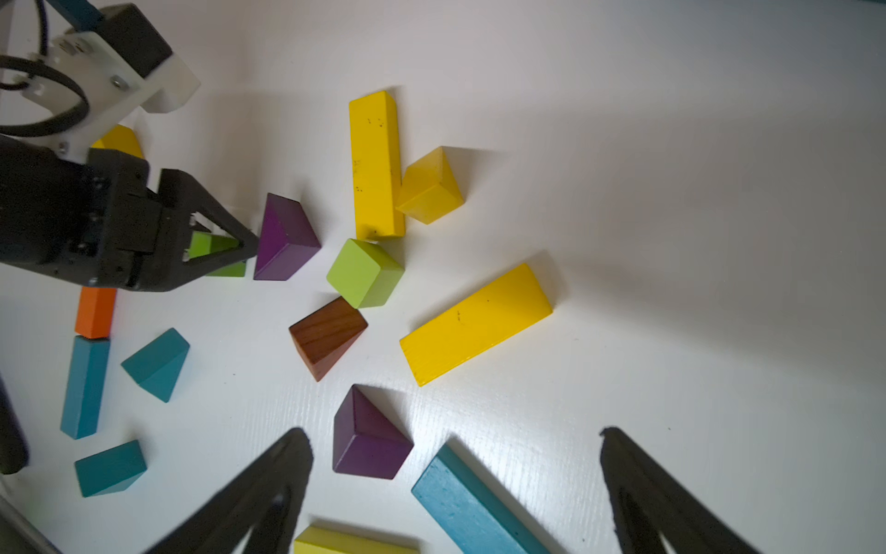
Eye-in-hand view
side offset from the gripper to the green cube at (364, 275): left by 5 centimeters
remaining fingertip advance to the orange bar: 19 centimeters
fingertips → the yellow block at (509, 304): 9 centimeters
the orange bar left/right of gripper: left
